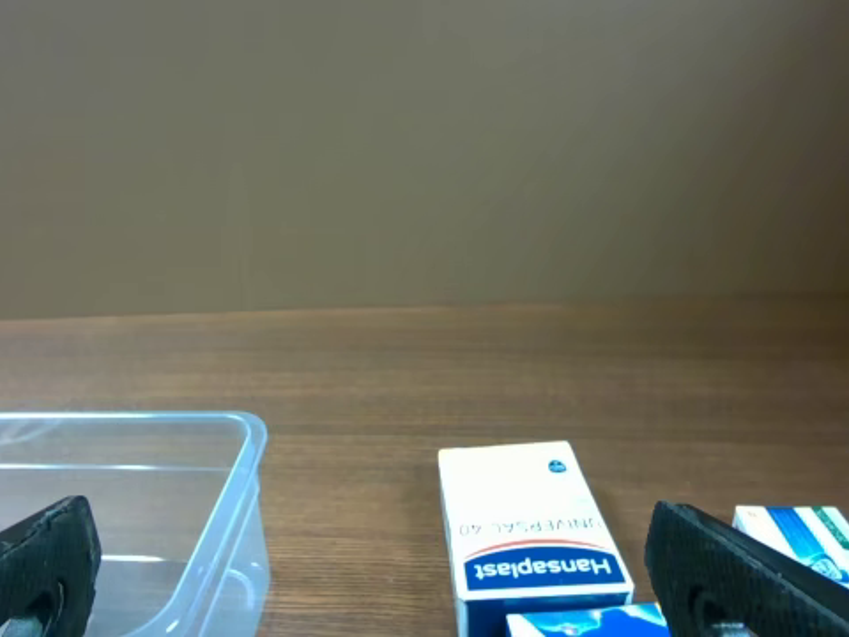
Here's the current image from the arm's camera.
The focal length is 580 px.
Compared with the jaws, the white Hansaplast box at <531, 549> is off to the right.
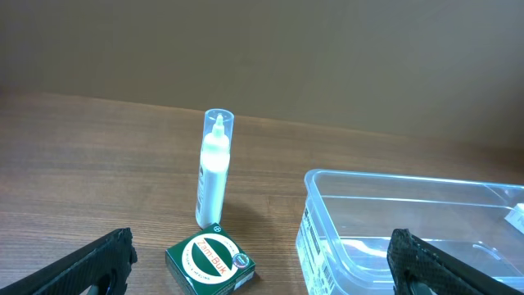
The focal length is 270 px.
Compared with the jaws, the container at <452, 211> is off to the right.
